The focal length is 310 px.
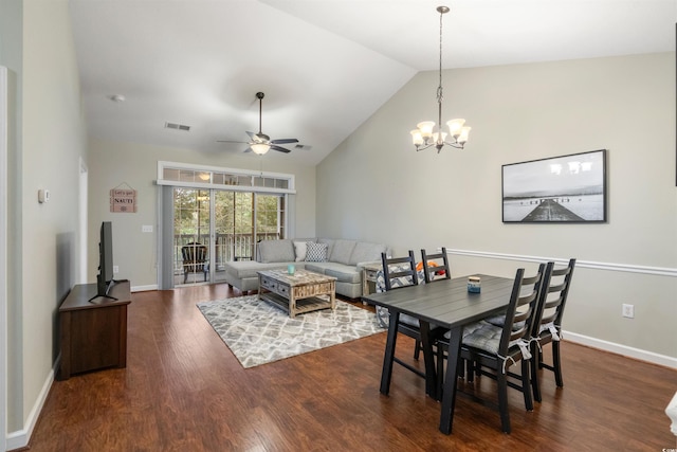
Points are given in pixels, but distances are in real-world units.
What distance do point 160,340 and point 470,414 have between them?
10.2 ft

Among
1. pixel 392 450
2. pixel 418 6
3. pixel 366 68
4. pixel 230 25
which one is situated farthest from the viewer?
pixel 366 68

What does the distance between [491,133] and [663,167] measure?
66.6 inches

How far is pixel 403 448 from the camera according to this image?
1814 mm

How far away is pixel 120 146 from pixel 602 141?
694 centimetres

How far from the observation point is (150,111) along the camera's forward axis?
4.87 m

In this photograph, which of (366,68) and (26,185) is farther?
(366,68)

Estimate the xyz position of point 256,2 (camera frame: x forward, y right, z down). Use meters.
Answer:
(3.30, -0.86, -2.35)

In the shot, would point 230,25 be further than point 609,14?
Yes

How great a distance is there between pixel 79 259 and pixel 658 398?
6171 millimetres

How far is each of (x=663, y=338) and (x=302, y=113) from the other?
5.39 meters

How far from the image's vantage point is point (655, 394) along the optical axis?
7.78 ft

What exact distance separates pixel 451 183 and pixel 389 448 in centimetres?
357

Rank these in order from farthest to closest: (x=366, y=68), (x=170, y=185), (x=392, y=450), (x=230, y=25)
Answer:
1. (x=170, y=185)
2. (x=366, y=68)
3. (x=230, y=25)
4. (x=392, y=450)

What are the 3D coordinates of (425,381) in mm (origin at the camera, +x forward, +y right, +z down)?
(2438, 681, 1213)

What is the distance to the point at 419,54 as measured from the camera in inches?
162

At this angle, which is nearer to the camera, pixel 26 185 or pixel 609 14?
pixel 26 185

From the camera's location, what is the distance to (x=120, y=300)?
279 centimetres

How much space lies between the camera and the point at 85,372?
267cm

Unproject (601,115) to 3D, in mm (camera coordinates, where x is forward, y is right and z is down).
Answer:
(3143, 2643, -1106)

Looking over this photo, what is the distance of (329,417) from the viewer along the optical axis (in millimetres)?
2098

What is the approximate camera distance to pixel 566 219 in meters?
3.39

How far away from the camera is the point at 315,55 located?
13.8 feet
